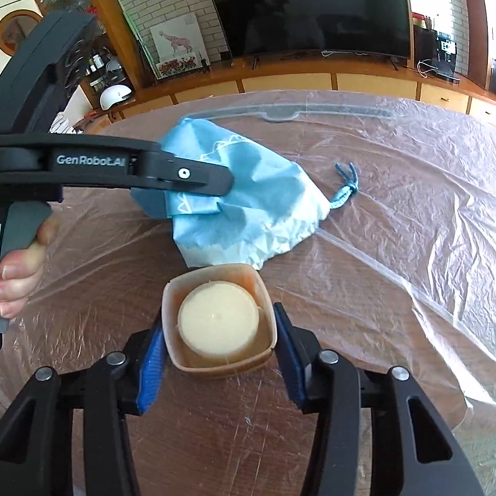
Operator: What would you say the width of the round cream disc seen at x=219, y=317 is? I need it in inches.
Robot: Approximately 1.4 in
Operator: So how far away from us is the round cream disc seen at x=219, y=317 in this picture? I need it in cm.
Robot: Approximately 10.1 cm
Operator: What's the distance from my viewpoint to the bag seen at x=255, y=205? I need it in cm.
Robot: Approximately 13.1 cm
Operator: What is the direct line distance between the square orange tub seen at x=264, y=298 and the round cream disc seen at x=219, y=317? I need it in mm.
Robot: Approximately 20 mm
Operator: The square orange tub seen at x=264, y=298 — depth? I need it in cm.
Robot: Approximately 10.3 cm
